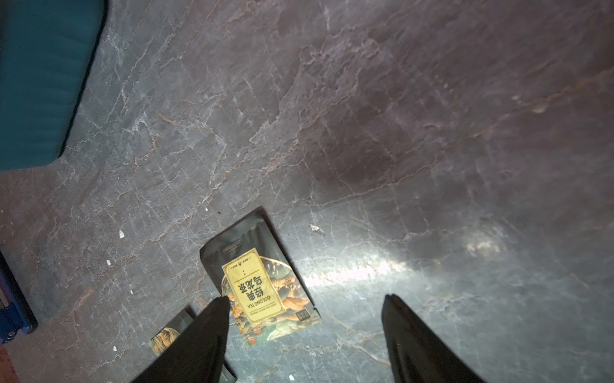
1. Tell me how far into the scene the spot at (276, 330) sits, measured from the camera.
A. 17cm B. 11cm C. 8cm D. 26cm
A. 17cm
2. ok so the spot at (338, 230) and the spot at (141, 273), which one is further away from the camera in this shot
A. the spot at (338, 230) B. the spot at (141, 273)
B. the spot at (141, 273)
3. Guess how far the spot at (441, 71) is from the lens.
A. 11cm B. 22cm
A. 11cm
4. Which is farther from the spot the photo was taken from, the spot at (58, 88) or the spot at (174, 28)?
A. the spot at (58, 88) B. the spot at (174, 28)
A. the spot at (58, 88)
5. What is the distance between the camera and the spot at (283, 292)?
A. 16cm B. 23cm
A. 16cm
